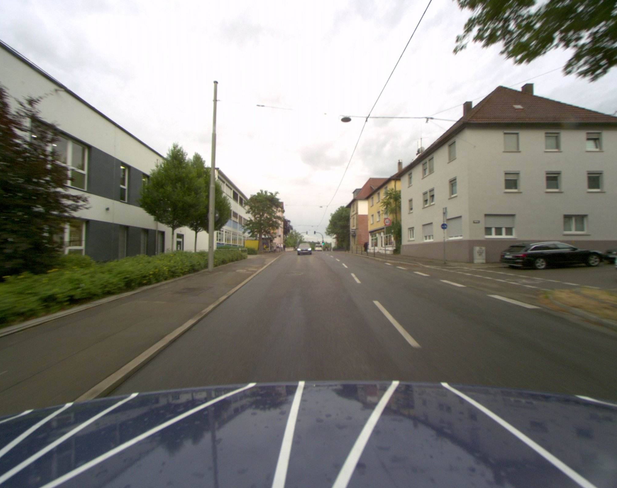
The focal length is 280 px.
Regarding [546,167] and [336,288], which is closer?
[336,288]

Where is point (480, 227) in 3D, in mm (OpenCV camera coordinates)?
(11636, -1159, 19127)

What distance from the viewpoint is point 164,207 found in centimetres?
1660

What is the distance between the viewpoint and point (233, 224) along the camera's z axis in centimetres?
4276

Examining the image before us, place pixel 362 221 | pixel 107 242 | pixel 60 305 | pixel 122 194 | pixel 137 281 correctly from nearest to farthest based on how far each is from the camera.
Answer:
pixel 60 305 → pixel 137 281 → pixel 107 242 → pixel 122 194 → pixel 362 221

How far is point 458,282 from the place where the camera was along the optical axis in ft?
36.1

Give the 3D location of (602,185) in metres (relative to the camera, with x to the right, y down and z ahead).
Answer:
(20.12, -4.01, 19.54)

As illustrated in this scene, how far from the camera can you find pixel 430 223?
24847mm

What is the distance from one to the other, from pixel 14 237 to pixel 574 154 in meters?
29.3

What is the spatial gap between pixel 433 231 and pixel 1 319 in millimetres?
25949

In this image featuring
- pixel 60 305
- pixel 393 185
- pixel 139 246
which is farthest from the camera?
pixel 393 185

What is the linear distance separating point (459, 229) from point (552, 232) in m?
5.67

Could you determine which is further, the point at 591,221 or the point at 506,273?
the point at 591,221

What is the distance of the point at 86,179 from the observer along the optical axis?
15.1 metres

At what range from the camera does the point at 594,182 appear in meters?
20.7

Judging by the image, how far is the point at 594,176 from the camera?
19582 millimetres

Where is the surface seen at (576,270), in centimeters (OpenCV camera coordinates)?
(1380, 136, 1468)

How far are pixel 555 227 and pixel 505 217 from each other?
11.1 feet

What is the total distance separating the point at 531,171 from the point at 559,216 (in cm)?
355

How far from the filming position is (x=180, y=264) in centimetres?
1140

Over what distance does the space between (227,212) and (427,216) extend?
17.9 meters

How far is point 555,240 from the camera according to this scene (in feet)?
63.2

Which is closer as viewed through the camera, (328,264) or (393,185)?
(328,264)
